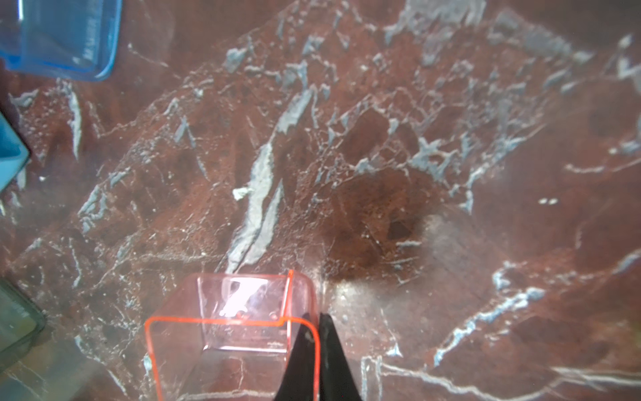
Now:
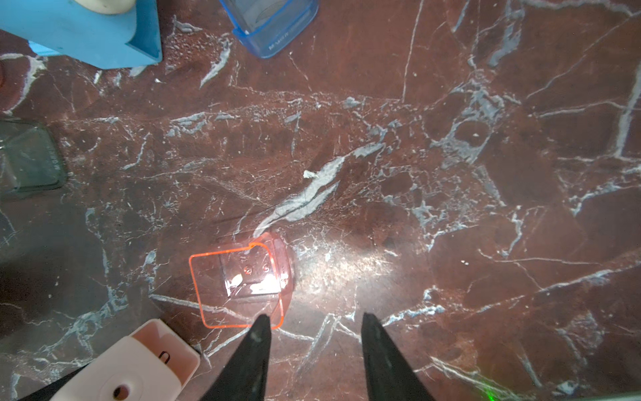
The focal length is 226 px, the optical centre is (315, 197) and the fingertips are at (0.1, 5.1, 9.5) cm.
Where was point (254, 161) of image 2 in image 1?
[175, 212]
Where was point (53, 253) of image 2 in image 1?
[78, 388]
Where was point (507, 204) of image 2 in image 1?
[594, 51]
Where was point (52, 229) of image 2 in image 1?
[64, 367]
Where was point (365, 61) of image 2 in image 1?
out of view
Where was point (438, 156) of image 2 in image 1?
[410, 49]
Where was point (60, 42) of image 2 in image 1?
out of view
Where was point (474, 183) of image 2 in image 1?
[502, 54]
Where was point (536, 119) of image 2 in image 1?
out of view
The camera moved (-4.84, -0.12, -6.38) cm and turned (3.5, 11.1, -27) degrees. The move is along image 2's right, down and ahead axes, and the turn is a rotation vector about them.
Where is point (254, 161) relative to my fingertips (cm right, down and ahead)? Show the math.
Same point in image 1: (175, 212)
Lens distortion: small
Corrected for the turn = (175, 212) rotated by (-3.5, -11.1, 27) degrees = (114, 142)
Shift in x = 114 - 254 = -140 px
Pixels from centre = 114 - 315 = -201 px
Depth = (focal length × move right - pixels from centre × move ahead) / shift = (226 × (-4.84) - (-201) × (-6.38)) / (-140) = (-1093.84 - 1282.38) / (-140) = -2376.22 / (-140) = 17.0 cm
Right of the camera ≈ -4.5 cm
Down from the camera ≈ -2.5 cm
From the fingertips = (right, down, depth) - fingertips = (-4.5, -2.5, 17.0) - (0.1, 5.1, 9.5) = (-4.6, -7.6, 7.5) cm
Between the fingers? no
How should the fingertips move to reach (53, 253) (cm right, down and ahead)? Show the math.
Same point in image 1: (78, 388)
Lens distortion: small
Corrected for the turn = (78, 388) rotated by (-3.5, -11.1, 27) degrees = (-158, 288)
Shift in x = -158 - 53 = -211 px
Pixels from centre = -158 - 315 = -473 px
Depth = (focal length × move right - pixels from centre × move ahead) / shift = (226 × (-4.84) - (-473) × (-6.38)) / (-211) = (-1093.84 - 3017.74) / (-211) = -4111.58 / (-211) = 19.5 cm
Right of the camera ≈ -22.7 cm
Down from the camera ≈ 4.5 cm
From the fingertips = (right, down, depth) - fingertips = (-22.7, 4.5, 19.5) - (0.1, 5.1, 9.5) = (-22.8, -0.6, 10.0) cm
Between the fingers? no
